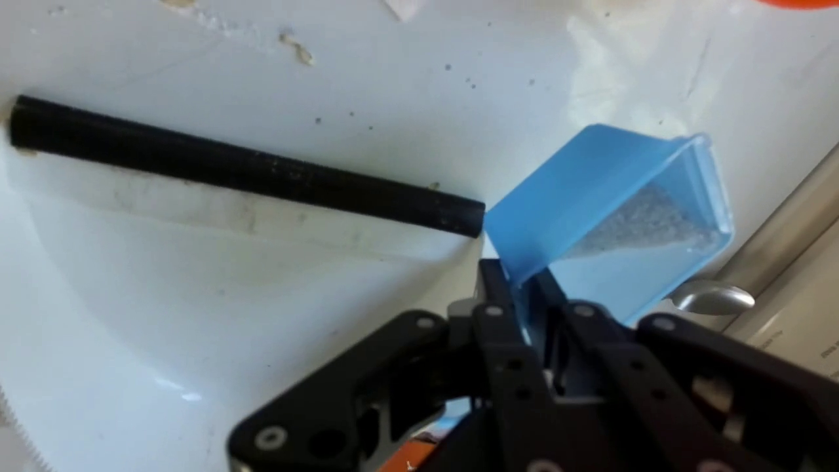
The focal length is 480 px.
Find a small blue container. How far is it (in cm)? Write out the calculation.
Position in the image: (642, 231)
Edge pixels: (559, 150), (674, 288)
Size in the image = sqrt((674 - 559)**2 + (288 - 150)**2) = 180 px
Real size ~ 6.6 cm
Distance from the camera = focal length * real size / size in the image = 480 * 6.6 / 180 = 17.6 cm
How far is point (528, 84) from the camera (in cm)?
20.1
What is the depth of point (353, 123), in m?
0.201
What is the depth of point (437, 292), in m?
0.265
